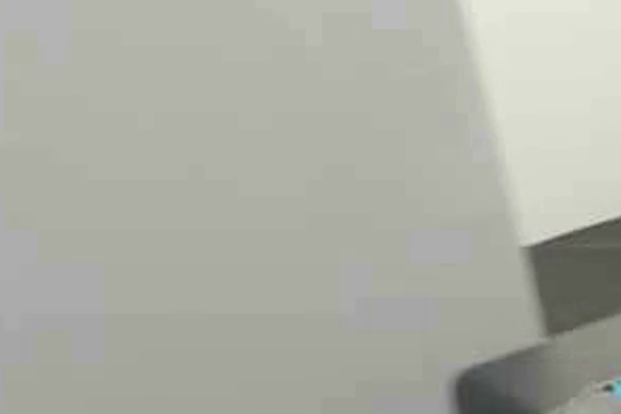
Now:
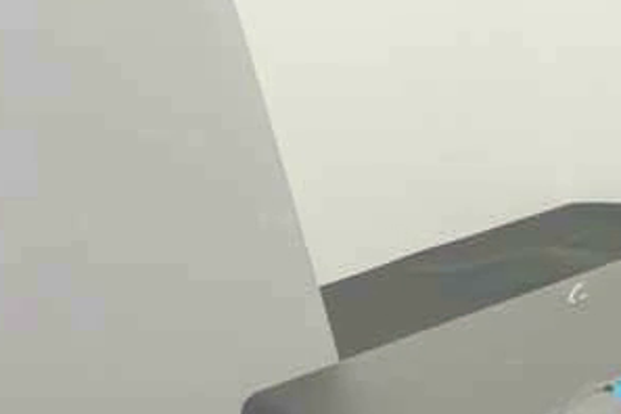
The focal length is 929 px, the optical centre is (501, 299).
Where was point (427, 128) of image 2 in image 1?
[592, 99]
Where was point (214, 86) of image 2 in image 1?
[425, 37]
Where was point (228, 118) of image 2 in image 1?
[438, 72]
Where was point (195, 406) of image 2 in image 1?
[396, 379]
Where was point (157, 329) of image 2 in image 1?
[361, 296]
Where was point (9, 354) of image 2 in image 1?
[218, 317]
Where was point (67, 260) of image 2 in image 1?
[277, 220]
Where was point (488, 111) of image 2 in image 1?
out of view
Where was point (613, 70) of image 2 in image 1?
out of view
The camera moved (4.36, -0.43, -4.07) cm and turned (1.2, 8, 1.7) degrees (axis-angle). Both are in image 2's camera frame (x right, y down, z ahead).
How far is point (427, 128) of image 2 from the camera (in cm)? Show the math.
Match in image 1: (592, 99)
Lens distortion: small
Corrected for the turn = (592, 99) rotated by (-1.2, -8, -1.7) degrees = (456, 119)
Parallax in x = 456 - 427 = 29 px
Pixels from centre = 456 - 501 = -45 px
Depth = (focal length × move right - pixels from centre × move ahead) / parallax = (929 × 4.36 - (-45) × (-4.07)) / 29 = (4050.44 - 183.15) / 29 = 3867.29 / 29 = 133.4 cm
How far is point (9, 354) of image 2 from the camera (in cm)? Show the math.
Match in image 1: (218, 317)
Lens distortion: too large to triangulate
Estimated depth ≈ 41.2 cm
